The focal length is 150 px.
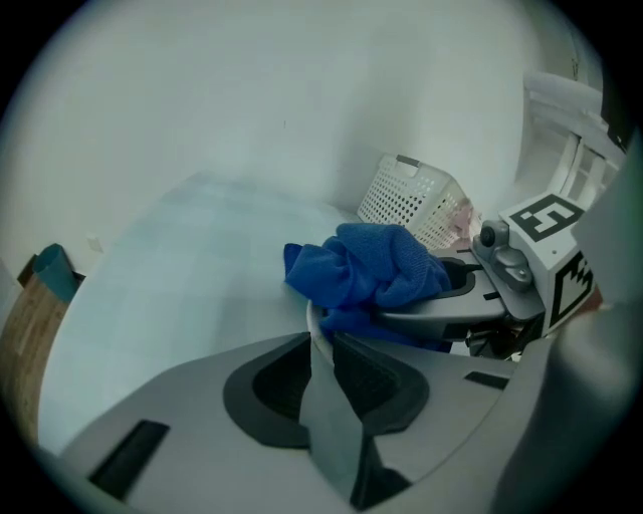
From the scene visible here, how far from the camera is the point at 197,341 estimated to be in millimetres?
87

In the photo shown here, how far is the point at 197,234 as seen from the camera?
0.162 metres

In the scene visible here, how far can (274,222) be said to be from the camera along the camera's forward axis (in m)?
0.255

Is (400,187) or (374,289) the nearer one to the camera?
(374,289)

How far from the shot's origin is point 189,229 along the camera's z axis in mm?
161

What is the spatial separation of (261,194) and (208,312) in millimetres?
294

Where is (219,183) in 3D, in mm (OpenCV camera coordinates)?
(-235, -172, 291)

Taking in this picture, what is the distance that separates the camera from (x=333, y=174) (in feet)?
1.331

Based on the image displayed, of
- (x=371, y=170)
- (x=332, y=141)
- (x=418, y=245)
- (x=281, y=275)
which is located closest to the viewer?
(x=418, y=245)

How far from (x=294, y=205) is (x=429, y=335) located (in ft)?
1.138

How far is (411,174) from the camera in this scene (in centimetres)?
30.0

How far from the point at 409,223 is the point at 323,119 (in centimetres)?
33.0

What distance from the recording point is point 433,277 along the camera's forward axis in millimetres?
93

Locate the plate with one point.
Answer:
[312, 323]

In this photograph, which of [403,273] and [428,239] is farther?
[428,239]

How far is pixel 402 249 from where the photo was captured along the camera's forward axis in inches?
3.37

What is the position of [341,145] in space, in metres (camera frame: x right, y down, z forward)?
(0.053, -0.305, 0.353)

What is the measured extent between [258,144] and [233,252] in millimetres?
313
